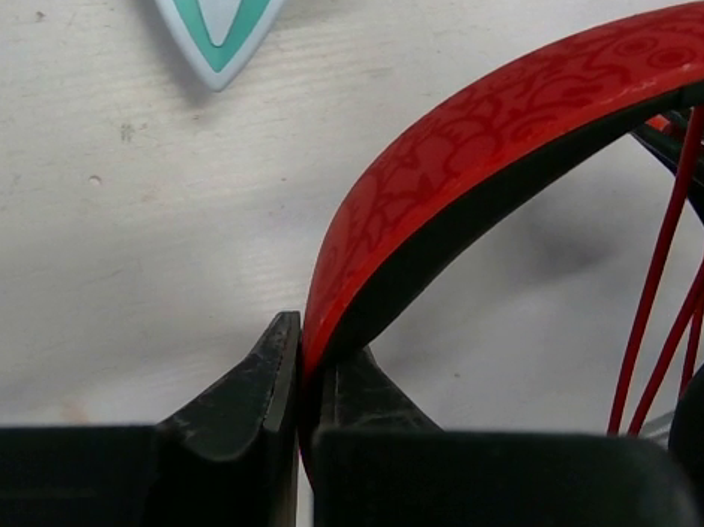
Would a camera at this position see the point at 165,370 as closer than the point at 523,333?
Yes

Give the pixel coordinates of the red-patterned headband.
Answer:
(502, 96)

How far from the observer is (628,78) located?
87 mm

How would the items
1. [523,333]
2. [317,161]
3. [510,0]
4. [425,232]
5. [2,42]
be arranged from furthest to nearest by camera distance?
[523,333] > [510,0] > [317,161] > [2,42] > [425,232]

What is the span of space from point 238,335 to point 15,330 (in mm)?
79

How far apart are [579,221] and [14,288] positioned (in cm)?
25.1

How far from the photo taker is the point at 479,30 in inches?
10.18

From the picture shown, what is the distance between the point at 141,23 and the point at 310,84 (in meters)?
0.07

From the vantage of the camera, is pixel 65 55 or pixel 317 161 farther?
pixel 317 161

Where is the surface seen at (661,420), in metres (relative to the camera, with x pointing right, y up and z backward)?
(0.177, -0.090, -0.336)

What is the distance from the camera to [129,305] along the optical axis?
0.21m

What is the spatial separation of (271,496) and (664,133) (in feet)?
0.64

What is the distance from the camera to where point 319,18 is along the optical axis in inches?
9.02

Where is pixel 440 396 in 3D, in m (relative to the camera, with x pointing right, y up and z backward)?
(0.041, -0.062, -0.274)

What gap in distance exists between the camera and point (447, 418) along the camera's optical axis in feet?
0.91

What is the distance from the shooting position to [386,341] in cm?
25.8

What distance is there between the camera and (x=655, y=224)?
0.32 metres

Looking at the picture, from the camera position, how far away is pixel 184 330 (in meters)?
0.22
